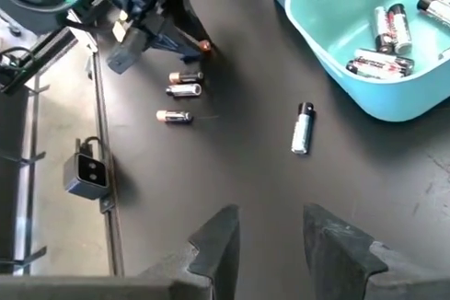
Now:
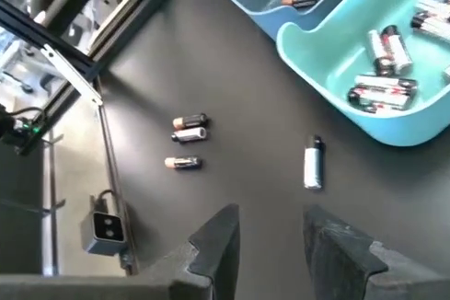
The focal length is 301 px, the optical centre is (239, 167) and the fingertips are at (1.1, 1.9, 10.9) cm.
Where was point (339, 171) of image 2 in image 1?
[326, 140]
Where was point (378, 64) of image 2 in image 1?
[380, 41]
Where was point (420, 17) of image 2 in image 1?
out of view
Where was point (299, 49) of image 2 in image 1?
[307, 15]
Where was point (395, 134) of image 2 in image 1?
[383, 106]
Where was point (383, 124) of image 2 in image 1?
[374, 92]
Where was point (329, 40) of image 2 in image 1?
[337, 10]
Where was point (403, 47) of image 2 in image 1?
[406, 27]
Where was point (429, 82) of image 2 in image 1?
[425, 63]
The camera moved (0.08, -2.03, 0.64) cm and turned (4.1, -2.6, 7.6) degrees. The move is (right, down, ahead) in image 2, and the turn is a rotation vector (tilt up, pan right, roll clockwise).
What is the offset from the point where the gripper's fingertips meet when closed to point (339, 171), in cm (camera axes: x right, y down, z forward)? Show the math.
In image 1: (326, 140)
Lens distortion: small
Corrected for the turn = (326, 140) rotated by (-4.1, 2.6, -7.6) degrees = (338, 149)
Disparity in y = 149 − 171 = -22 px
Pixels from centre = 149 − 167 = -18 px
Depth = (focal length × move down − pixels from centre × move ahead) ÷ disparity = (301 × (-2.03) − (-18) × 0.64) ÷ (-22) = (-611.03 − (-11.52)) ÷ (-22) = -599.51 ÷ (-22) = 27.3 cm
Right of the camera = (x − centre x) × depth ÷ focal length = (339 − 239) × 27.3 ÷ 301 = 9.1 cm
Down from the camera = (y − centre y) × depth ÷ focal length = (171 − 167) × 27.3 ÷ 301 = 0.4 cm
From the fingertips = (right, down, depth) − fingertips = (9.1, 0.4, 27.3) − (1.1, 1.9, 10.9) = (8.0, -1.5, 16.4) cm
Between the fingers? no
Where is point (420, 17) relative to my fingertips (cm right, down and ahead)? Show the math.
In image 1: out of view, so can't triangulate
Depth ≈ 25.8 cm
Right of the camera ≈ 15.7 cm
Down from the camera ≈ -13.1 cm
From the fingertips = (right, down, depth) − fingertips = (15.7, -13.1, 25.8) − (1.1, 1.9, 10.9) = (14.6, -15.0, 14.9) cm
Between the fingers? no
